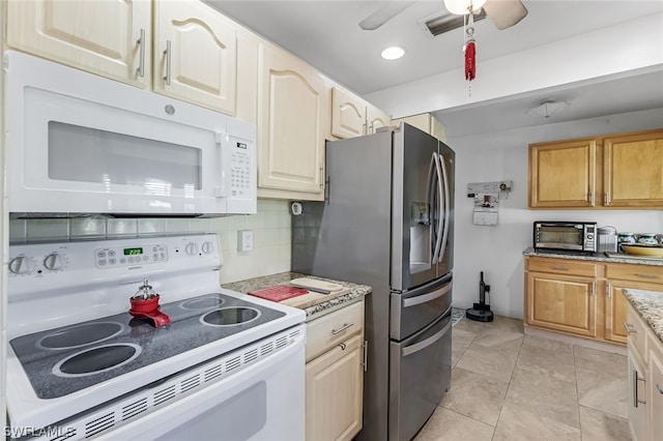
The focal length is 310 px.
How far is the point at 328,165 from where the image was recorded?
1794mm

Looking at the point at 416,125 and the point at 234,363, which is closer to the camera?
the point at 234,363

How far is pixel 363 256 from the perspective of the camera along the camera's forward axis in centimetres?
166

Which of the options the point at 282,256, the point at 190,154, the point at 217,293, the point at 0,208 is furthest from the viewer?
the point at 282,256

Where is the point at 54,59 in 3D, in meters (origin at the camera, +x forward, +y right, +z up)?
(0.88, -0.78, 0.46)

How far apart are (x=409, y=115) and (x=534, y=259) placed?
2.02m

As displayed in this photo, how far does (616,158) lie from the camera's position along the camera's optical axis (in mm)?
2969

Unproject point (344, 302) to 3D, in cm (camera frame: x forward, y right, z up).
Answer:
(147, 6, -39)

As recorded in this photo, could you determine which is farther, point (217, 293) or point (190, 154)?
point (217, 293)

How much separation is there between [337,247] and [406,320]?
0.53m

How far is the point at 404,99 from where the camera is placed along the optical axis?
8.66 feet

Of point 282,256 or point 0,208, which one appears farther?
point 282,256

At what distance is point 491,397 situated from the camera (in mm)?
2152

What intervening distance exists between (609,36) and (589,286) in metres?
2.17

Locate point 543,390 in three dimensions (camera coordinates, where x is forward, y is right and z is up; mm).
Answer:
(2238, 1529, -1230)

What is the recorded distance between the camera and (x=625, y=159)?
293 cm

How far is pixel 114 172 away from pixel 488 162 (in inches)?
159

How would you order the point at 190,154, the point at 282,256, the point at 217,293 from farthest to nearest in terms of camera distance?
the point at 282,256 > the point at 217,293 > the point at 190,154

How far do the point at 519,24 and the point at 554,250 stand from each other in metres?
2.44

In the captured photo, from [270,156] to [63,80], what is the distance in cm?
78

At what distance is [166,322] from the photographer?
1064mm

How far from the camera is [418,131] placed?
1.63 m

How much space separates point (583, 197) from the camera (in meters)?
3.11
